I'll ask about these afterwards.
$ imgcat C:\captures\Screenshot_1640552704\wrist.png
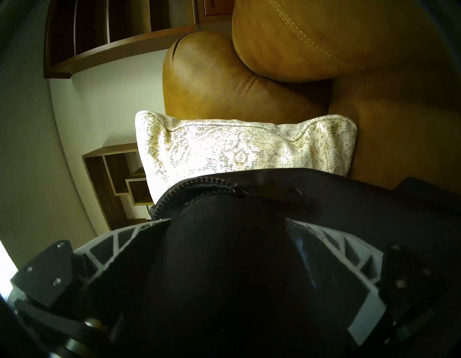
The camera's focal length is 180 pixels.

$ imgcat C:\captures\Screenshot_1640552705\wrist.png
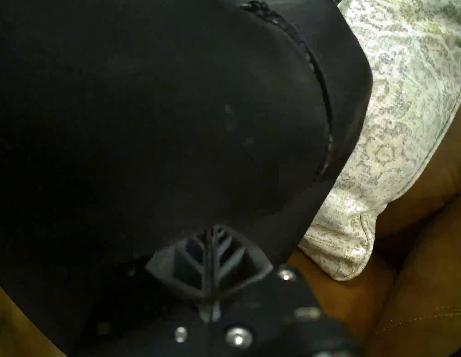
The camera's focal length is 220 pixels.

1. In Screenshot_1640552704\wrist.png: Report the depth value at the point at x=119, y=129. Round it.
155 cm
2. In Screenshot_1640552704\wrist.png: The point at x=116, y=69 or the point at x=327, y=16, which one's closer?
the point at x=327, y=16
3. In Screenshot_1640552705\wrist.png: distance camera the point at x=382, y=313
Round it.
25 cm
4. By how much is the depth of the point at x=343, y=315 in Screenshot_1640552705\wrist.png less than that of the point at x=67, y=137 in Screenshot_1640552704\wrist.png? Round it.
130 cm
